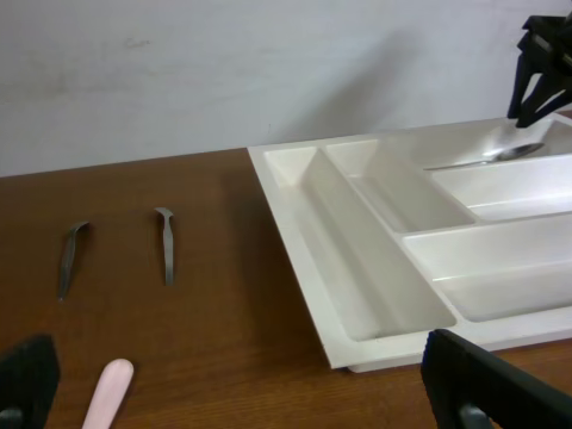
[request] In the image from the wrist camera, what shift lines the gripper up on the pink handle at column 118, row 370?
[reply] Go 90 millimetres to the left and 150 millimetres down.
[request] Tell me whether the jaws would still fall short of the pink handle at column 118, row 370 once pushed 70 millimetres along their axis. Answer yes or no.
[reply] yes
